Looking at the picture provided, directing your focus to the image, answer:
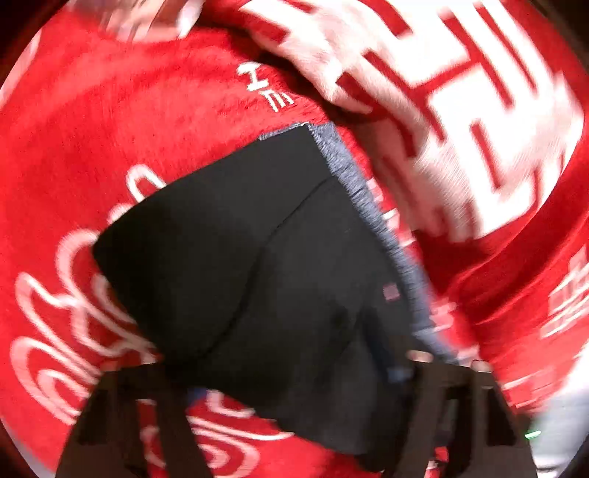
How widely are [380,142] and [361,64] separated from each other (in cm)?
8.9

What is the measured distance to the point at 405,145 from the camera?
0.652 feet

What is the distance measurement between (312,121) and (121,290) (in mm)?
193

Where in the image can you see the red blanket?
(110, 128)

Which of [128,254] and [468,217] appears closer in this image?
[128,254]

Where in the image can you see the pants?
(257, 276)

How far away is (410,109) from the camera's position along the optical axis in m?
0.16

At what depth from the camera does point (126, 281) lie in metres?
0.09

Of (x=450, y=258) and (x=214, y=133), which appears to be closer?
(x=214, y=133)

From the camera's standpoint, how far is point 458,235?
23.8 cm

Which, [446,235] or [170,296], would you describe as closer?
[170,296]

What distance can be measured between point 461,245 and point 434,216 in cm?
5.9

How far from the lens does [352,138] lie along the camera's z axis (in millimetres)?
213

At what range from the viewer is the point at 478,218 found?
0.655ft

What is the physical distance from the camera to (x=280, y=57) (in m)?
0.17

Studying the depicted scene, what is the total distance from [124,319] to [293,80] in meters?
0.23

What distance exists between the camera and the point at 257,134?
14.7cm

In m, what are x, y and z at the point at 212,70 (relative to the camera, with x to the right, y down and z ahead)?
(-0.067, -0.143, 0.129)

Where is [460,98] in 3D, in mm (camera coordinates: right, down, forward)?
(154, -143, 136)
